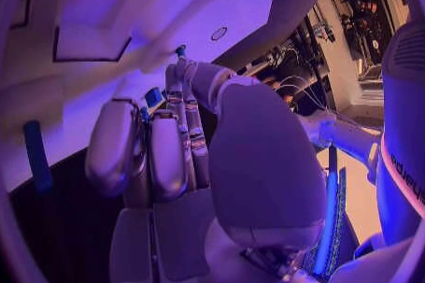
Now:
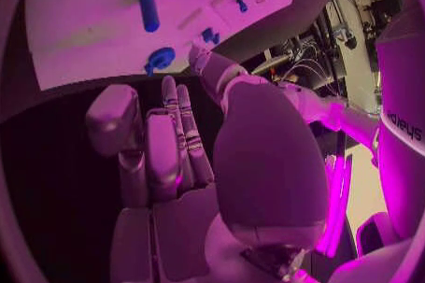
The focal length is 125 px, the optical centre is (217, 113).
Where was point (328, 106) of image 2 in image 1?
[317, 124]
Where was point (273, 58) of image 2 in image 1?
[254, 66]
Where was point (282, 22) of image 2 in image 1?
[258, 42]
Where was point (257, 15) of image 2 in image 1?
[221, 48]
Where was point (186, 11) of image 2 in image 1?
[106, 90]
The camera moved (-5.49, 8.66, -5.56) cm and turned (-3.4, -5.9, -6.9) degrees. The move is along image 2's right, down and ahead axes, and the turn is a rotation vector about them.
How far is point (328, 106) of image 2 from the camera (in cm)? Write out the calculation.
Same point in image 1: (317, 124)
Lens distortion: too large to triangulate
Estimated depth ≈ 39.7 cm
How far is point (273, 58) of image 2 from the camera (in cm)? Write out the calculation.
Same point in image 1: (254, 66)
Lens distortion: too large to triangulate
Estimated depth ≈ 155.0 cm
